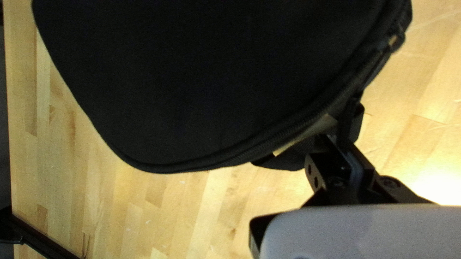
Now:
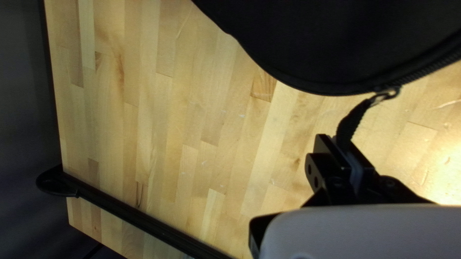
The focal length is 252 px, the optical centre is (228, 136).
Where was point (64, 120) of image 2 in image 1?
[16, 164]
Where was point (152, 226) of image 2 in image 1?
out of view
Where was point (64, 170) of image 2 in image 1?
[13, 213]
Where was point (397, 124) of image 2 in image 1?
hidden
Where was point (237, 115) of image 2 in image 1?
[179, 181]
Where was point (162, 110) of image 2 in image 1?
[110, 167]
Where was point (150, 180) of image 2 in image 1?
[96, 233]
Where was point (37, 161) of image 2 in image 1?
out of view
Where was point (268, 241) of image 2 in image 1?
on the gripper
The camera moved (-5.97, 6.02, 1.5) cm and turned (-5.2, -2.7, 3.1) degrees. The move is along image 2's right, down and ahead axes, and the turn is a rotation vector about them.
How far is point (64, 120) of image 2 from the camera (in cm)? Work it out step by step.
In image 1: (16, 164)
Lens distortion: small
Without the rotation = (16, 164) rotated by (5.2, 2.7, -3.1) degrees = (38, 151)
Parallax in y = 151 − 120 = 31 px
Pixels from centre = 151 − 136 = 15 px
Depth = (focal length × move down − pixels from centre × move ahead) / parallax = (252 × 6.02 − 15 × 1.5) / 31 = (1517.04 − 22.5) / 31 = 1494.54 / 31 = 48.2 cm
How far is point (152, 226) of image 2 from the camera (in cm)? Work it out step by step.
In image 1: out of view, so can't triangulate
Depth ≈ 45.7 cm
